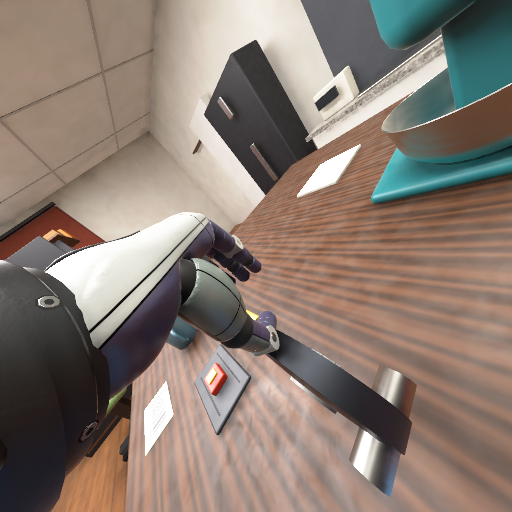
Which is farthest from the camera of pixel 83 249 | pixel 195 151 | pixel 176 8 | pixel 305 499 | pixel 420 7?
pixel 195 151

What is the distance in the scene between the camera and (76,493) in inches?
70.81

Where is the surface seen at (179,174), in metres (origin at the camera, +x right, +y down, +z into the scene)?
(-1.899, -2.023, 4.493)

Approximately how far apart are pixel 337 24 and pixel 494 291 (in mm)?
2134

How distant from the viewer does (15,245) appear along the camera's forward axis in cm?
305.7

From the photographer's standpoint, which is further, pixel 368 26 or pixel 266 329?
pixel 368 26

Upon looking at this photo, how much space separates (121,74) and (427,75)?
3.440 meters

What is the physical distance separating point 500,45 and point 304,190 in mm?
552

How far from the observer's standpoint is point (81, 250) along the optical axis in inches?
2.47

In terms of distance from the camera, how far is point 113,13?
5.977ft

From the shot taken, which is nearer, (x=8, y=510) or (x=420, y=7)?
(x=8, y=510)

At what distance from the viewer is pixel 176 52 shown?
2.362 m

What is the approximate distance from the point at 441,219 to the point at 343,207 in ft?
0.804

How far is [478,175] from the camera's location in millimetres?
297

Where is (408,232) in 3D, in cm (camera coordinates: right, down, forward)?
(27.9, -4.3, 33.1)

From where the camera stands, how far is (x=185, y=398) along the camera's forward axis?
0.416m

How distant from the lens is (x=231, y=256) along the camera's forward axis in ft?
0.544

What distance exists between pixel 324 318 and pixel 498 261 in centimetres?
22.8

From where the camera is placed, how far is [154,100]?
3.274 meters

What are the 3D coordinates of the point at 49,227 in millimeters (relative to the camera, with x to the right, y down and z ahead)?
(-3732, -515, 3270)

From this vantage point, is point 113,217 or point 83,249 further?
point 113,217

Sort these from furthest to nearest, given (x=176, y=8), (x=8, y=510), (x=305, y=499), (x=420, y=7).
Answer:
(x=176, y=8) → (x=420, y=7) → (x=305, y=499) → (x=8, y=510)

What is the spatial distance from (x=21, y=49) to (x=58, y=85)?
18.85 inches
